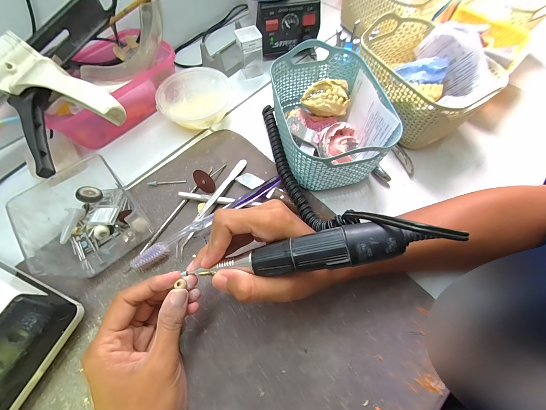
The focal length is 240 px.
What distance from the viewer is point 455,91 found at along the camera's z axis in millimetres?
329

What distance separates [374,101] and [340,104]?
0.05 meters

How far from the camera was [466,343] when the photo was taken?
40.3 centimetres

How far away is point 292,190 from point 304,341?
15.8 centimetres

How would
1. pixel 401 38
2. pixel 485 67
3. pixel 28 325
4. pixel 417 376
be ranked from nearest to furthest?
pixel 28 325
pixel 417 376
pixel 485 67
pixel 401 38

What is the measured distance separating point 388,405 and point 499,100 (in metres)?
0.46

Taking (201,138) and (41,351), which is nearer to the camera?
(41,351)

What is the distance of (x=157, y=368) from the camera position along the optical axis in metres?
0.17

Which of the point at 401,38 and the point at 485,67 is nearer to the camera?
the point at 485,67

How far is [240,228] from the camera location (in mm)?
179

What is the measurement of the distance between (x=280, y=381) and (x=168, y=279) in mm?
139

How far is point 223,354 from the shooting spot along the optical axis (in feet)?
0.75

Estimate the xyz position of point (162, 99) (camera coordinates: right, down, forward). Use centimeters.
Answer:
(-15.3, -14.6, 32.7)

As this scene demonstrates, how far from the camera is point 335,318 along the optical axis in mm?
240

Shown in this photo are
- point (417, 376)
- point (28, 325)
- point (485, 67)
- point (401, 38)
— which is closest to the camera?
point (28, 325)

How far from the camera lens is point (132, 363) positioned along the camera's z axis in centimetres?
17.6

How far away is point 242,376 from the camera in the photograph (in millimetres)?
220

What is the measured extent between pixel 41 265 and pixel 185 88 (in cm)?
26.5

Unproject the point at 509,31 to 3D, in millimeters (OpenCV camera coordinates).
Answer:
(363, -267, 363)

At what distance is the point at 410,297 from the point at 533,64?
20.40 inches

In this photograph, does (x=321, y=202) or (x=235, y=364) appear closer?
(x=235, y=364)

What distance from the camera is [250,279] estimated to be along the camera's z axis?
0.570 ft

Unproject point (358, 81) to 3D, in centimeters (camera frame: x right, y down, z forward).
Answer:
(11.1, -16.0, 30.6)
